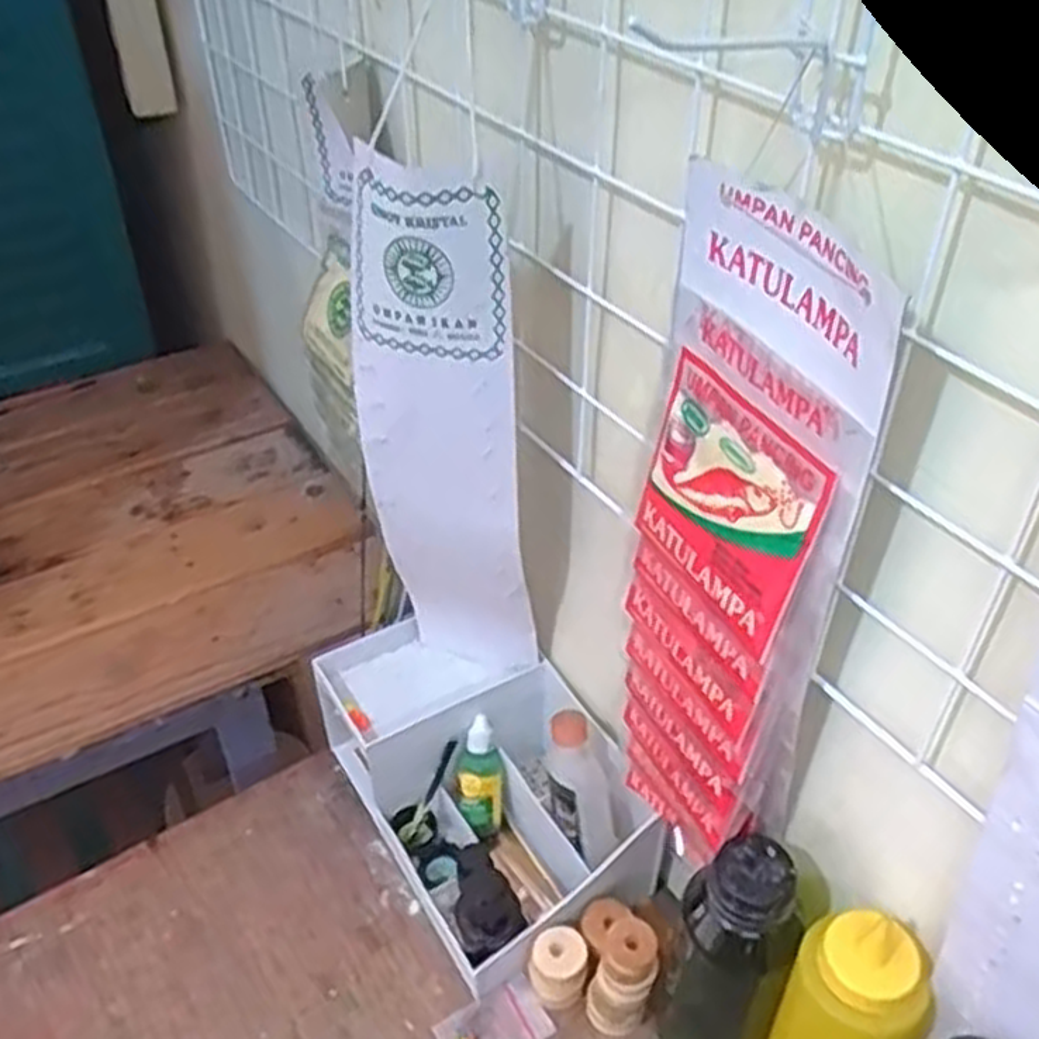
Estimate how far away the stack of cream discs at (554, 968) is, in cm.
63.0
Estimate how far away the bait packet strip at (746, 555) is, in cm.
47.6
